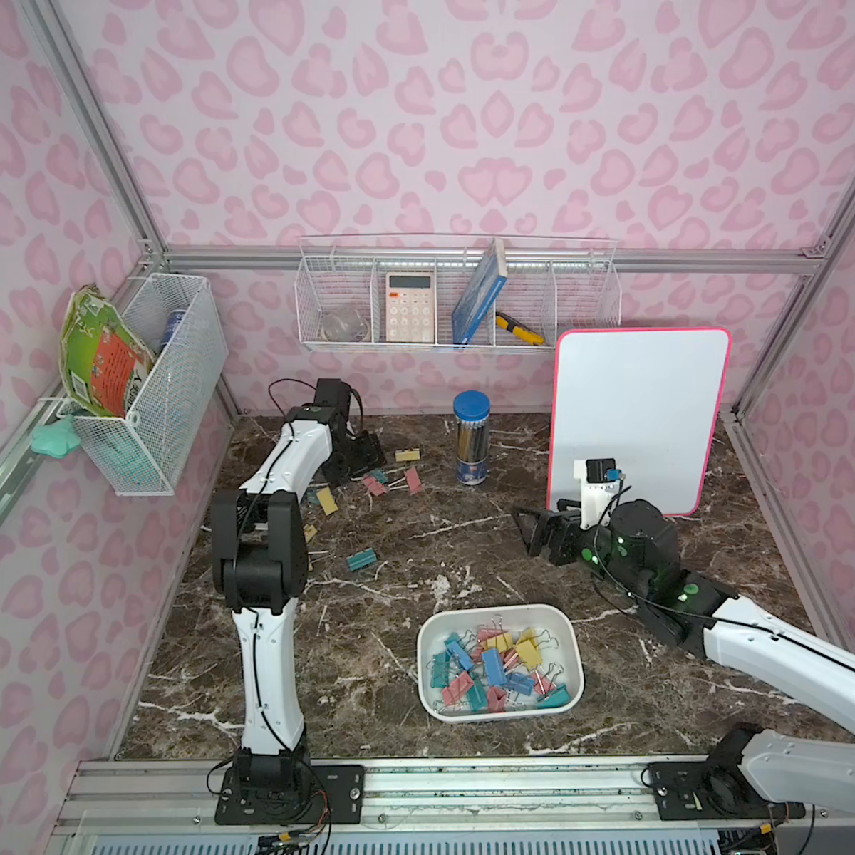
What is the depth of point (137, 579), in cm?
92.9
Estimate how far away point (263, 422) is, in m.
1.226
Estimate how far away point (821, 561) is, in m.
1.017
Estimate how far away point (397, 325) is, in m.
0.970
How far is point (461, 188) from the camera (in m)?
0.903
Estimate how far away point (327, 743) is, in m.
0.797
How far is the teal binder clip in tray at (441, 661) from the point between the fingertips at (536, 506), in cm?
29.8
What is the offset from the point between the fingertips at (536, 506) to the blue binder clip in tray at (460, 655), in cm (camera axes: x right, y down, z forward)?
-11.1, 24.3, 6.6
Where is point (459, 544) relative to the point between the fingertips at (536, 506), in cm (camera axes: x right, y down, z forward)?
-11.4, 9.3, 22.6
